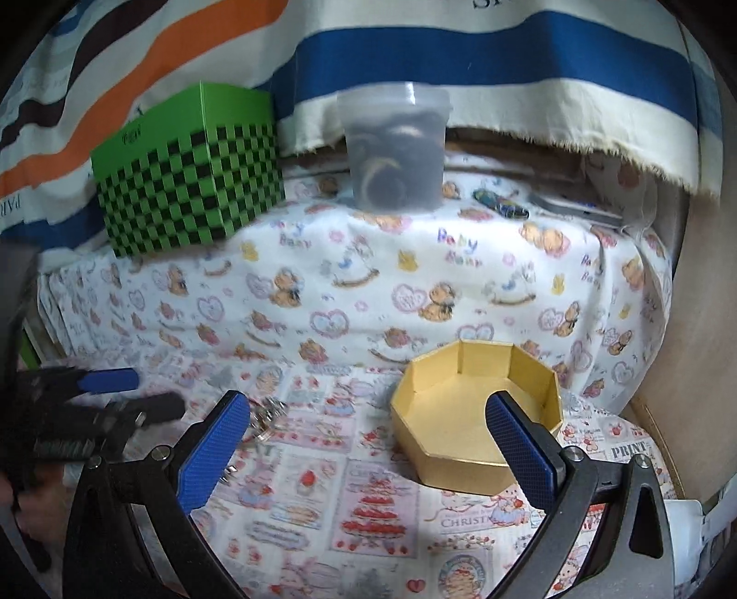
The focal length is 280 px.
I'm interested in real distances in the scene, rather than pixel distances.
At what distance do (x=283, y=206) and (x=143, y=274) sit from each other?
18.8 cm

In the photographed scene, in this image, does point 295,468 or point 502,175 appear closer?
point 295,468

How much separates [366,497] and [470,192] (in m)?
0.292

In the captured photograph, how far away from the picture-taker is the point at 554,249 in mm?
184

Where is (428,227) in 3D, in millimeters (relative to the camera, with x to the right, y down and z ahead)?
(43, -59, 195)

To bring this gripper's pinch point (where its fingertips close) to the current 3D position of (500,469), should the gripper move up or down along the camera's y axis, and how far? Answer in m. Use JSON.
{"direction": "down", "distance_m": 0.052}

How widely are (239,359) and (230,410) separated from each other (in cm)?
21.8

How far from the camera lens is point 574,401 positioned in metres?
0.214

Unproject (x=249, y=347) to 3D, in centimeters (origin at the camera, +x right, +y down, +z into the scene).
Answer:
(-13.0, 4.1, 28.8)

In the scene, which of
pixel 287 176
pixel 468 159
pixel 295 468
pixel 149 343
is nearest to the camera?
pixel 295 468

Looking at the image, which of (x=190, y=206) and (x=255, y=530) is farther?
(x=190, y=206)

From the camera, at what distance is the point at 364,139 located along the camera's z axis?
7.34 inches

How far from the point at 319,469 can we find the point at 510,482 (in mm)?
134

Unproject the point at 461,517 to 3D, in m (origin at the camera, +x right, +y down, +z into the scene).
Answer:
(0.059, 0.133, 0.138)

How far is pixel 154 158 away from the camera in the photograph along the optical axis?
15.6cm

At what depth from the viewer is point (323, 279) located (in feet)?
0.761

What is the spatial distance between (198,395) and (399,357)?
8.14 inches

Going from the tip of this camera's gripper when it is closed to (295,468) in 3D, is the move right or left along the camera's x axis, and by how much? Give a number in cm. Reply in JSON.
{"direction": "left", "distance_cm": 5.4}

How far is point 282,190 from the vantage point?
0.959 feet

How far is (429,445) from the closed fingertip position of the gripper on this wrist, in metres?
0.096

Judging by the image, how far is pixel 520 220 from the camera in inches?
7.62

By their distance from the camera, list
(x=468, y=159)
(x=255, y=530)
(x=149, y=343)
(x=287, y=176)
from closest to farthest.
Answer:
(x=255, y=530), (x=468, y=159), (x=287, y=176), (x=149, y=343)

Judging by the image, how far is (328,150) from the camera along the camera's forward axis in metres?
0.274

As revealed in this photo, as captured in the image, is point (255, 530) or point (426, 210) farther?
point (426, 210)

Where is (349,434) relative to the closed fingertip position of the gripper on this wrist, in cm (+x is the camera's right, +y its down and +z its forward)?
(-1.6, 6.1, 7.9)

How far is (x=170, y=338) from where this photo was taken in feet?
0.987

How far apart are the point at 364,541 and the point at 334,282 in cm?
19.5
